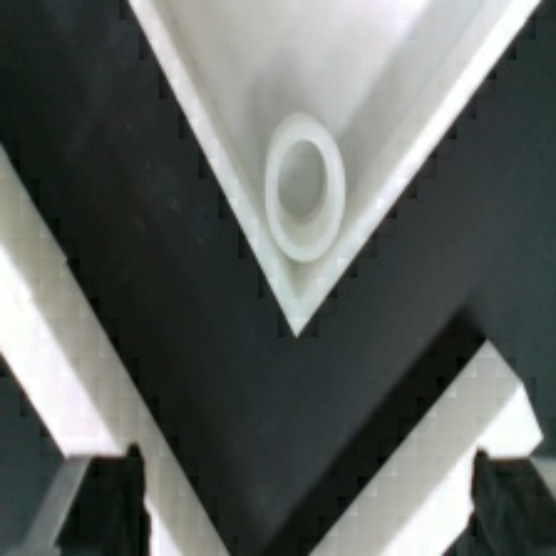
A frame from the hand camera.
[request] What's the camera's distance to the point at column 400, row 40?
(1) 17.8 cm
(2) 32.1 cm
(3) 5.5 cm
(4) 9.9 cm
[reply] 1
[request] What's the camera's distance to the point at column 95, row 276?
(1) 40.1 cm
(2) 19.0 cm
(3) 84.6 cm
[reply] 2
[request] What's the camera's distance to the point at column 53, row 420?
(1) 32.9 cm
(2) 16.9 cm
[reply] 2
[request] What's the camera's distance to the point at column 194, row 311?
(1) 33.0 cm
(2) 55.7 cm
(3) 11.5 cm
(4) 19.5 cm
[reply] 4
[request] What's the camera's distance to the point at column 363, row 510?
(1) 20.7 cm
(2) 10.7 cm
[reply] 1
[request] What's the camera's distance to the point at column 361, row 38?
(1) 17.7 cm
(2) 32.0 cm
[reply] 1
